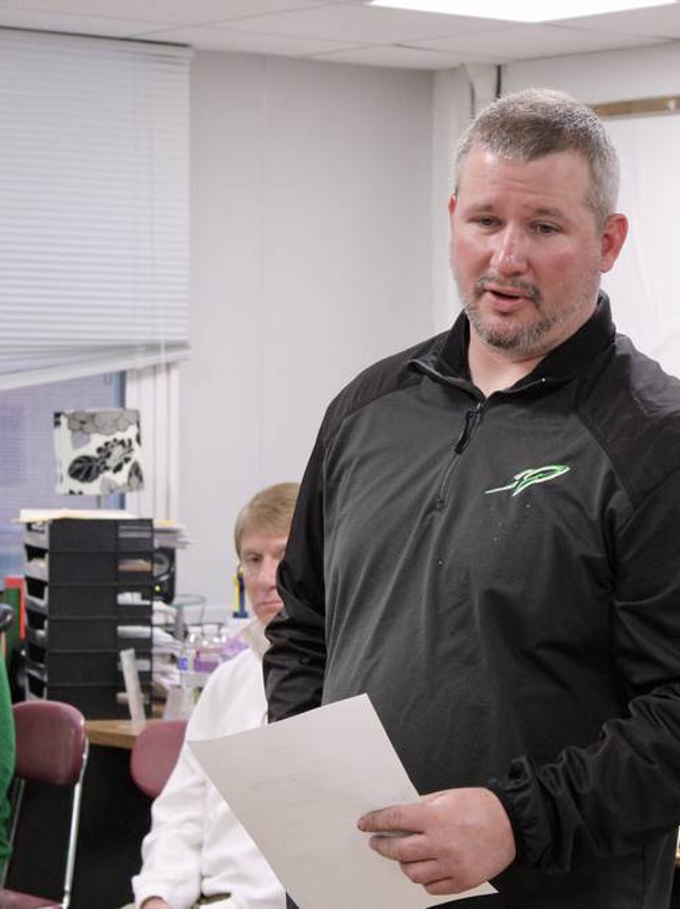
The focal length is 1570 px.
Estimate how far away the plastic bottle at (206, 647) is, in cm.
410.2
